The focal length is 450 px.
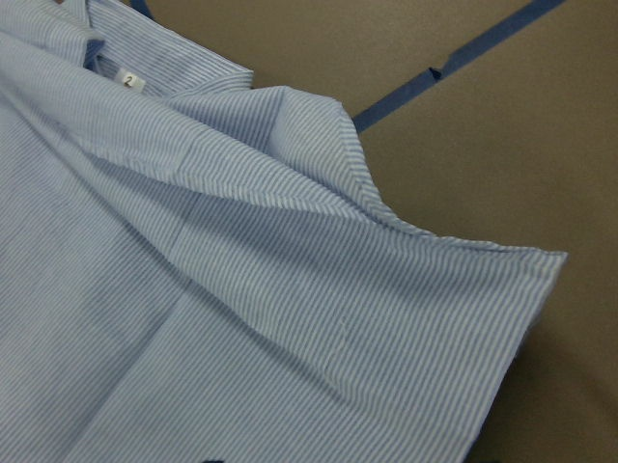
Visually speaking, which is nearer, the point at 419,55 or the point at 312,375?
the point at 312,375

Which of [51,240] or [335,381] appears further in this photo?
[51,240]

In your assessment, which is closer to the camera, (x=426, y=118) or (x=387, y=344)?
(x=387, y=344)

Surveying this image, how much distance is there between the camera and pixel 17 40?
27.6 centimetres

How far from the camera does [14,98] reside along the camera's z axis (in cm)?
29.7

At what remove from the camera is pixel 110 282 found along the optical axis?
26.2 cm

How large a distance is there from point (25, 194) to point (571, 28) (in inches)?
13.18

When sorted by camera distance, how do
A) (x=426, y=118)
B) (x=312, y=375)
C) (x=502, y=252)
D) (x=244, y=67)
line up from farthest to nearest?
(x=244, y=67) → (x=426, y=118) → (x=312, y=375) → (x=502, y=252)

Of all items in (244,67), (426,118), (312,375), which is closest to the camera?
(312,375)

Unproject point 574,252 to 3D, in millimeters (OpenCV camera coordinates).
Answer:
(120, 10, 202)

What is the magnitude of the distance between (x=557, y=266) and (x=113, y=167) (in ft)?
0.76

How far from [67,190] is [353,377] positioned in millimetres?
215

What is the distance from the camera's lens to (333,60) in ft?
0.83

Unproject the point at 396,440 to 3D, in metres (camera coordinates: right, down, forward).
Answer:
(0.037, 0.091, 0.193)

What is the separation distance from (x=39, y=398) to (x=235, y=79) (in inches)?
8.34

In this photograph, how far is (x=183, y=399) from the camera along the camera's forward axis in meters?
0.23

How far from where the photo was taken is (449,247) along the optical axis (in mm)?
196

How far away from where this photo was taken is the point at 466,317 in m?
0.19

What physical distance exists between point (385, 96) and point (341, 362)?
14.0 centimetres

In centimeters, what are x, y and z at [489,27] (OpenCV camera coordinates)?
(9.3, -10.5, 23.1)

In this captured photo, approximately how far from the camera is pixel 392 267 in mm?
209

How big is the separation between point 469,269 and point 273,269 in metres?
0.09

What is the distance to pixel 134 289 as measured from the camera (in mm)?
256
